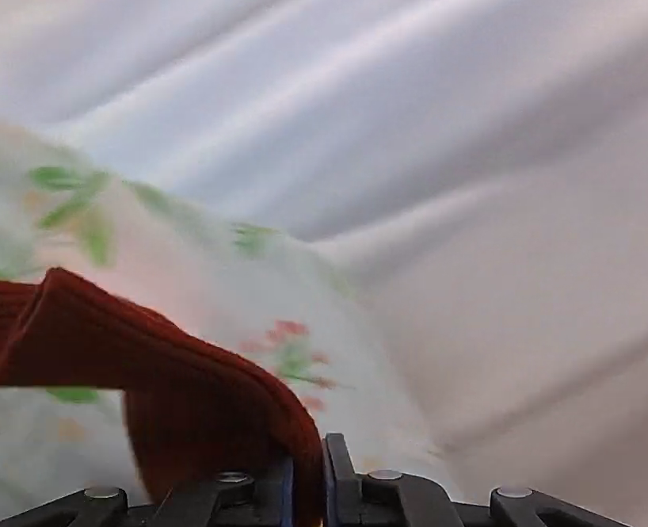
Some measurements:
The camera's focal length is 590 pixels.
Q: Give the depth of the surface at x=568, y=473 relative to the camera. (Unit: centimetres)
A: 45.8
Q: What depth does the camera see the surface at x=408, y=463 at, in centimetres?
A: 43.4
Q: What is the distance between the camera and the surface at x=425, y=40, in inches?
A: 18.9
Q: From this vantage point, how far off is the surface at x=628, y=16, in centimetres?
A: 43.6
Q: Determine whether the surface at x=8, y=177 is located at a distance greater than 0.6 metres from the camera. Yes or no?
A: No
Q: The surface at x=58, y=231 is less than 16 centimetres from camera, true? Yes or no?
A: No
